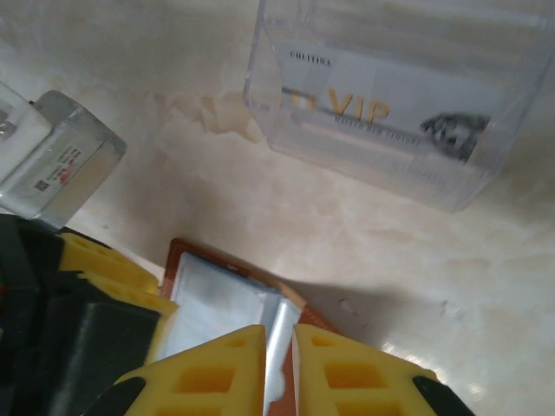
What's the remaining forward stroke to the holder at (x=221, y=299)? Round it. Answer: 0.09 m
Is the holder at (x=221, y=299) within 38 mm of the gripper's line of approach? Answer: no
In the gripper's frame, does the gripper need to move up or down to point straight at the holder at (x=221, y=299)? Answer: down
